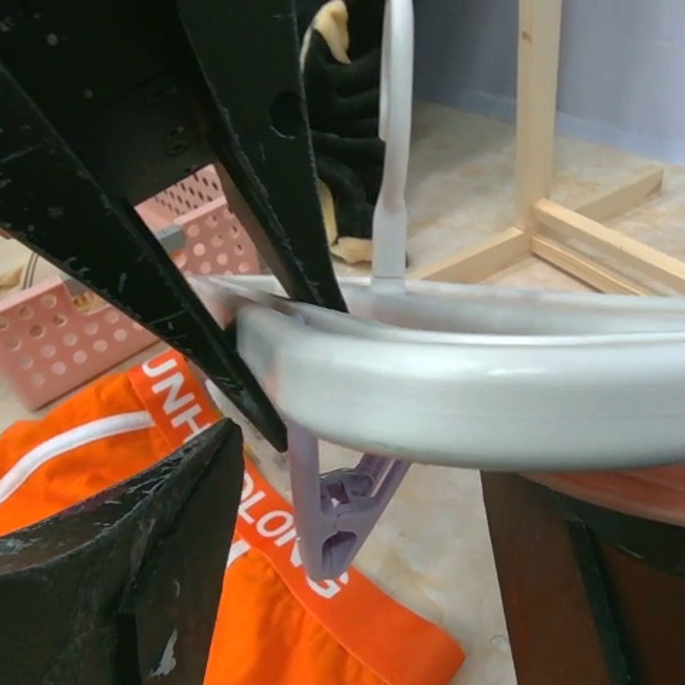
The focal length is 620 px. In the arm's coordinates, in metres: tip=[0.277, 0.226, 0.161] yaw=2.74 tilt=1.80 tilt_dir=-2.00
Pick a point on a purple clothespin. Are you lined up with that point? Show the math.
Purple clothespin: at (341, 498)
Going straight down, the gripper lands at: (365, 431)
Offset right in the picture: about -0.007 m
Offset up in the picture: about -0.012 m
Picture right, in the arm's axes = (cos(yaw), sin(yaw)) = (cos(2.74), sin(2.74)) = (-0.920, 0.391)
Picture up, in the arm's axes = (-sin(yaw), cos(yaw)) = (-0.391, -0.920)
Move = offset right * picture right + offset up * picture up = -0.007 * (-0.920, 0.391) + (-0.012) * (-0.391, -0.920) = (0.011, 0.008) m
Target = tip + move = (0.277, 0.226) + (0.011, 0.008) = (0.288, 0.234) m
Distance to move = sqrt(0.011^2 + 0.008^2) = 0.014 m
Lined up (within 0.02 m)? 0.014 < 0.02, so yes
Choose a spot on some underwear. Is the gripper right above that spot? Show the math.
Underwear: at (303, 631)
Going straight down, the gripper lands at: (365, 431)
Offset right in the picture: about -0.044 m
Offset up in the picture: about 0.030 m (measured in the arm's xy plane; from this camera angle, the point appears below the landing spot)
Picture right, in the arm's axes = (cos(yaw), sin(yaw)) = (cos(2.74), sin(2.74)) = (-0.920, 0.391)
Picture up, in the arm's axes = (-sin(yaw), cos(yaw)) = (-0.391, -0.920)
Move = offset right * picture right + offset up * picture up = -0.044 * (-0.920, 0.391) + 0.030 * (-0.391, -0.920) = (0.029, -0.045) m
Target = tip + move = (0.277, 0.226) + (0.029, -0.045) = (0.306, 0.181) m
Distance to move = sqrt(0.029^2 + (-0.045)^2) = 0.054 m
Lined up (within 0.02 m)? 0.054 >= 0.02, so no
